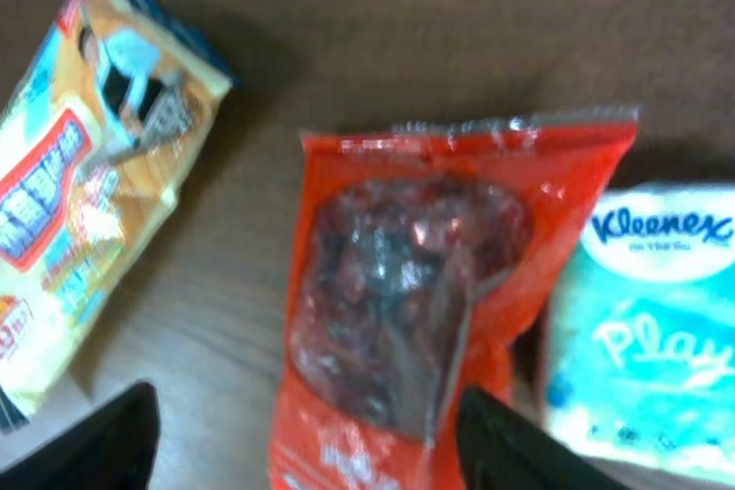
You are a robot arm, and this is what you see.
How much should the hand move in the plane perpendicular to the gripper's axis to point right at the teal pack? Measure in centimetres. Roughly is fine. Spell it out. right: nine centimetres, up: one centimetre
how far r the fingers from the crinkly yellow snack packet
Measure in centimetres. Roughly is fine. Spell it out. nineteen centimetres
